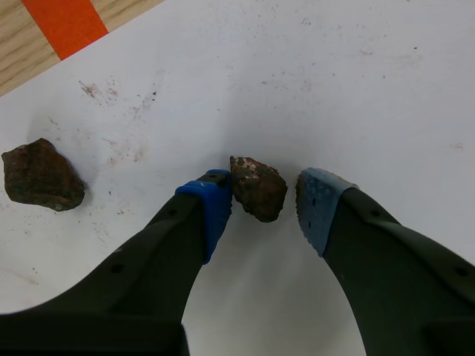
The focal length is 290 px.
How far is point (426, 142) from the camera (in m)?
0.112
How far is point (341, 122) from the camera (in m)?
0.109
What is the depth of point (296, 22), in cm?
9.5
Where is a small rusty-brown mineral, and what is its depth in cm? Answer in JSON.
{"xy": [40, 178], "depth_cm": 10.2}
